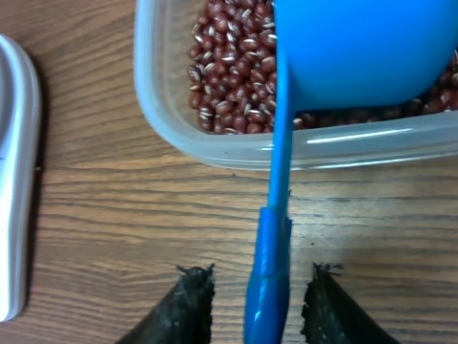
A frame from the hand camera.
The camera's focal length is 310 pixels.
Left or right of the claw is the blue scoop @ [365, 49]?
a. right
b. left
a.
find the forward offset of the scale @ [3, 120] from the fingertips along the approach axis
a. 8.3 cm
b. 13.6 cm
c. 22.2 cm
b.
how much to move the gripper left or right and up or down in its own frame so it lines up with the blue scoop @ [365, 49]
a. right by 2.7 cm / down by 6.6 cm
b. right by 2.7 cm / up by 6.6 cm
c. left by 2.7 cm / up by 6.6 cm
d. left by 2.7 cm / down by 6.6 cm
b.
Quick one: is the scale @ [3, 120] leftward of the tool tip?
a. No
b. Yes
b.
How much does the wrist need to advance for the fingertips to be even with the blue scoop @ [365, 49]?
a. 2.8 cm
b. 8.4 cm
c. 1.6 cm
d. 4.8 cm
c.
